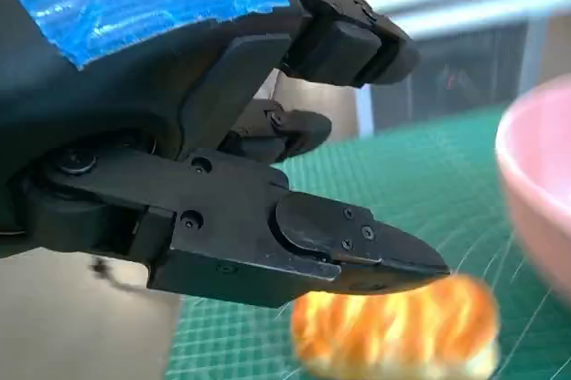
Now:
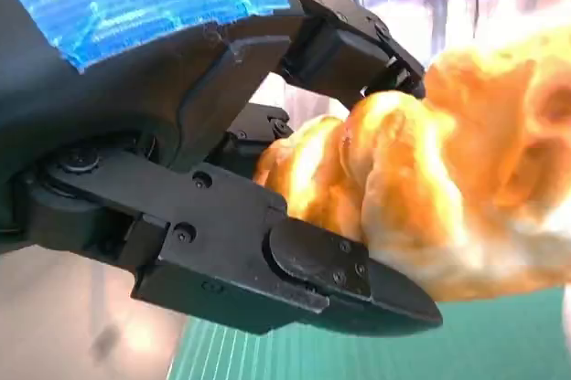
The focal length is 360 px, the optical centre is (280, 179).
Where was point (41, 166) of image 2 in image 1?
on the gripper
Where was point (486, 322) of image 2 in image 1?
[443, 201]
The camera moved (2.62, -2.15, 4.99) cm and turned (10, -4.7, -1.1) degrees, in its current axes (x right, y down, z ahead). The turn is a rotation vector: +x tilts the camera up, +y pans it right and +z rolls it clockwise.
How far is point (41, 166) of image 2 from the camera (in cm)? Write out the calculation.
Match in image 1: it moves with the camera, so can't triangulate
Depth by eye: about 5.8 cm
